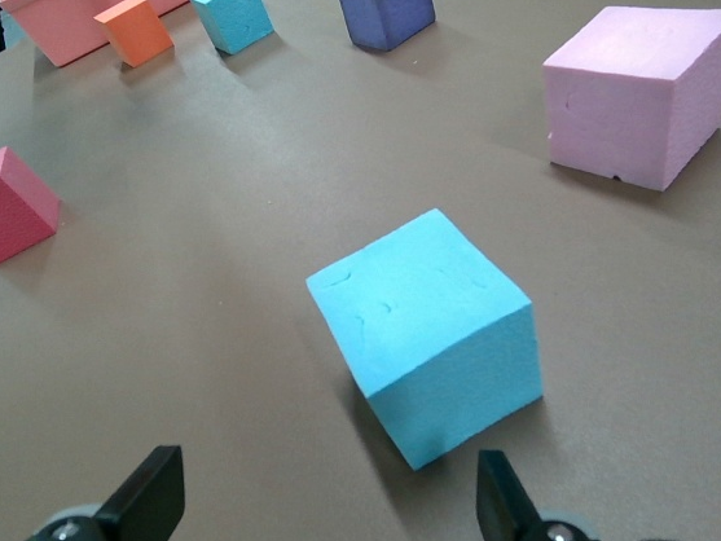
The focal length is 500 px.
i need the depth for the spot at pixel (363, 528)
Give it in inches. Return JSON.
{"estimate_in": 7.2}

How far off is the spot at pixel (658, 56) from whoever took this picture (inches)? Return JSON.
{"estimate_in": 8.6}

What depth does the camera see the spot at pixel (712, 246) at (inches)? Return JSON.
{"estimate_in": 8.5}

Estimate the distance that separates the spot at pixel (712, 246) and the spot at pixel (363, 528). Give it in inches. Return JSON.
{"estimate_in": 7.5}

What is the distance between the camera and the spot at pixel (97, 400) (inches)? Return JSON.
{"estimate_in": 10.7}

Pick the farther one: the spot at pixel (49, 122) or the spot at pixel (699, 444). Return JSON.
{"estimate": "spot at pixel (49, 122)"}

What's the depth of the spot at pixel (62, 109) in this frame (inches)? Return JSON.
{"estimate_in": 25.6}

